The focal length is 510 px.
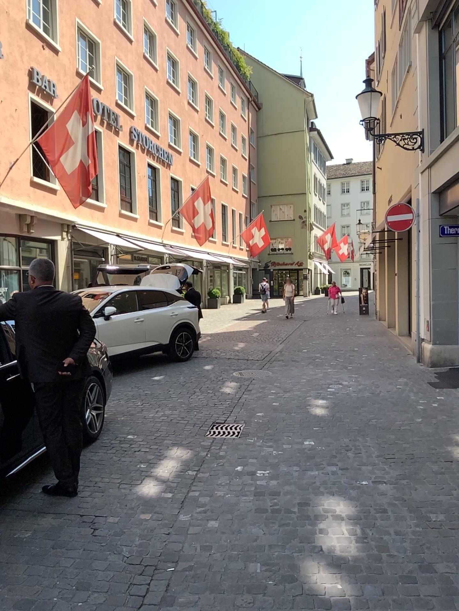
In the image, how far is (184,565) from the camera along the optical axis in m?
2.92

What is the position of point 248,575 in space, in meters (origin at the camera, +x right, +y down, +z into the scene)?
(0.10, 1.49, 2.81)

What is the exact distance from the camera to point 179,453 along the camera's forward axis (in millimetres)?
4863

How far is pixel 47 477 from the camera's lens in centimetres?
426

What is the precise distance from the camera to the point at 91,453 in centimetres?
489

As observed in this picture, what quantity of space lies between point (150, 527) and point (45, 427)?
1209 millimetres

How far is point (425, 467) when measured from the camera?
4.25 metres

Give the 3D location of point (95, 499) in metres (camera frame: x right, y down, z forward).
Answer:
(-1.02, 1.47, 3.85)

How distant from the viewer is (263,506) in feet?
12.1

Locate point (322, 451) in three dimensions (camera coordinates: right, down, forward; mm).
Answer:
(862, 1379, 4770)

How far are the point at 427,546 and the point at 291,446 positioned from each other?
2051 millimetres

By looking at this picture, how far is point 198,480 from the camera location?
4.22 meters

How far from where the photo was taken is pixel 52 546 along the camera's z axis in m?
3.14

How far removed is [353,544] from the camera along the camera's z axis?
3.07m
